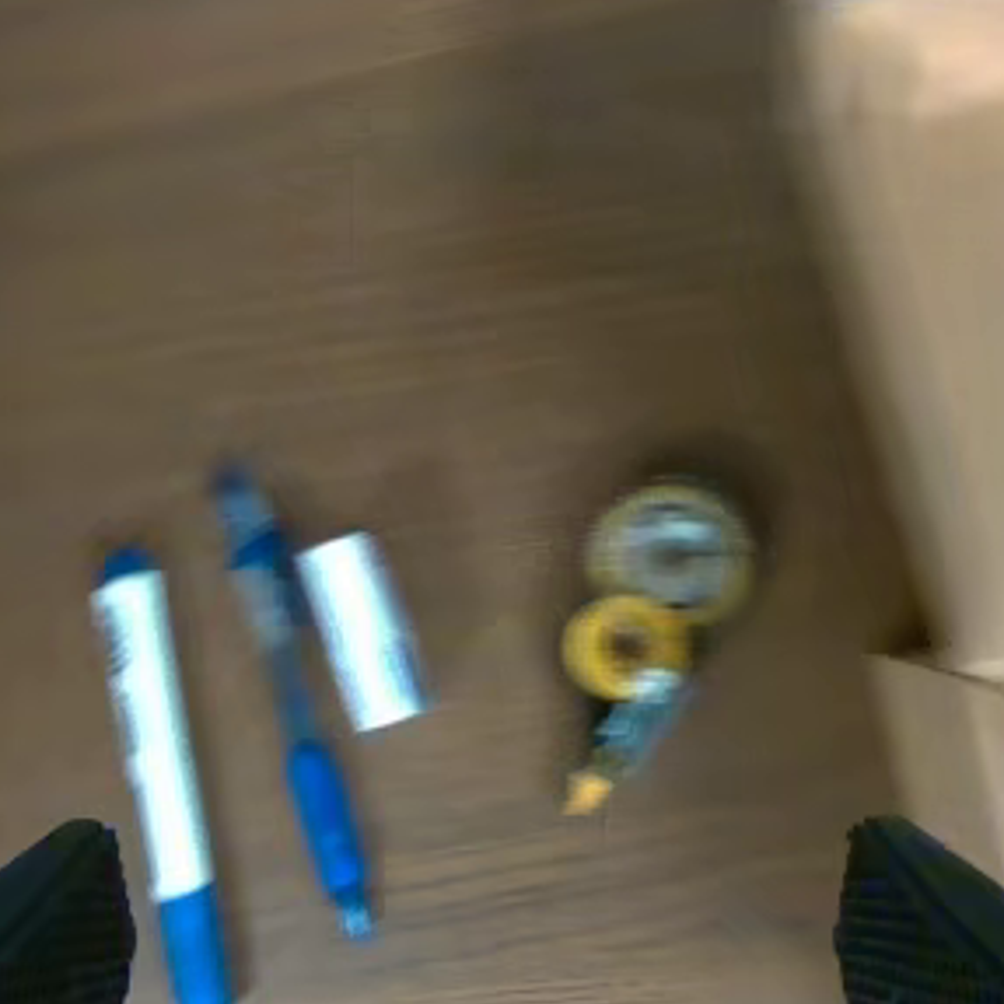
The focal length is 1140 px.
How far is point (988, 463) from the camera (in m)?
0.233
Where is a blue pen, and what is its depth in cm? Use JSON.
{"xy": [267, 578], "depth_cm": 33.9}
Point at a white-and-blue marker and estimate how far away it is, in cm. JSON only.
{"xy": [127, 596], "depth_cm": 33.7}
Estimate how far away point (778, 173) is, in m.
0.339
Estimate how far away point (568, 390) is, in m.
0.341
